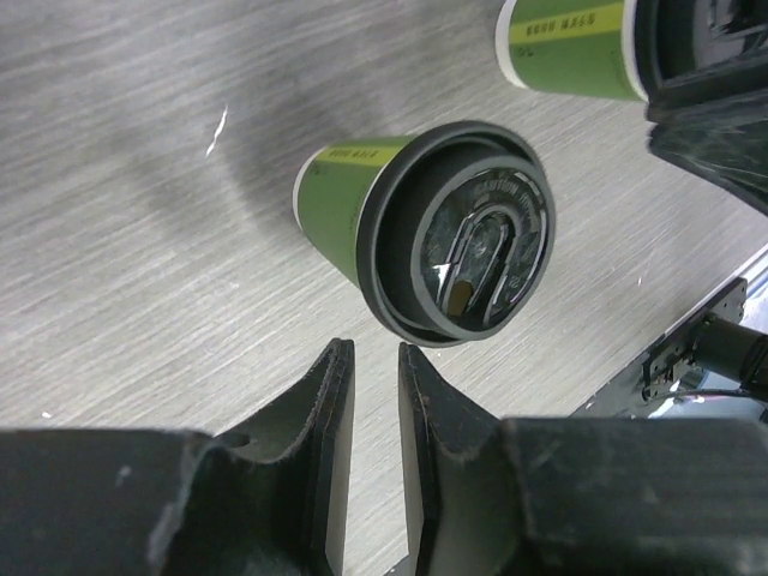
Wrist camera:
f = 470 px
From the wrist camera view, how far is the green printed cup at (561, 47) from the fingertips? About 203 mm straight-line.
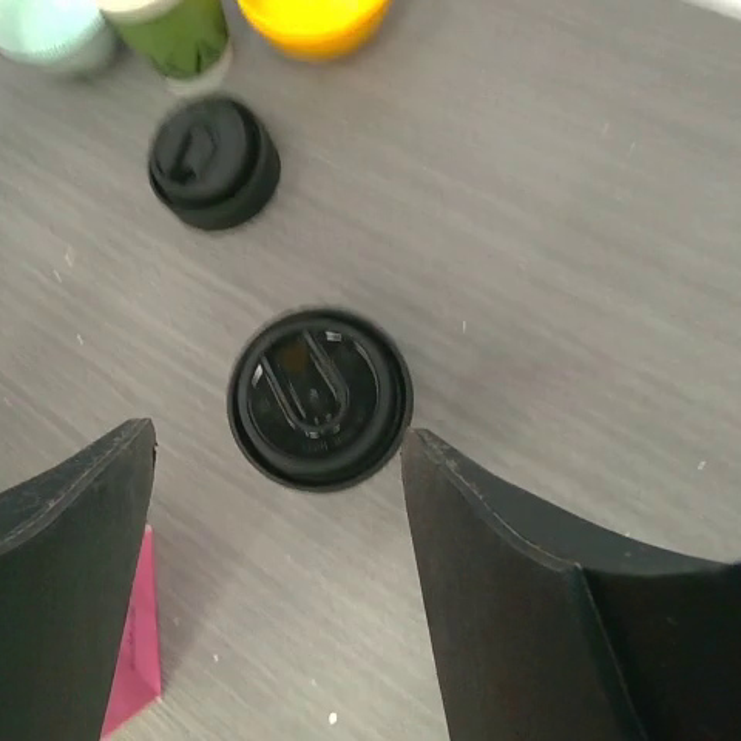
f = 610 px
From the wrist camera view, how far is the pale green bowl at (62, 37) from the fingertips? About 437 mm straight-line.
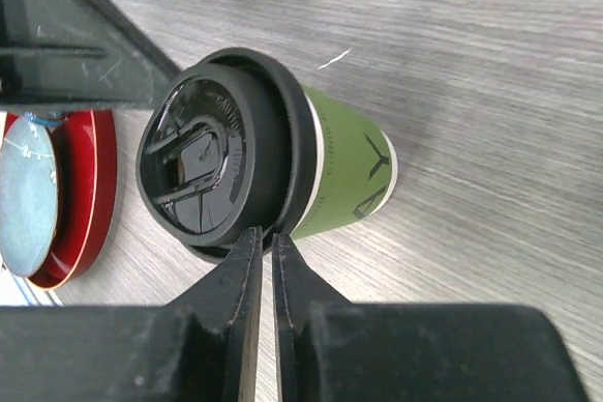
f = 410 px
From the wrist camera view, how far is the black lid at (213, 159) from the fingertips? About 37 mm straight-line.
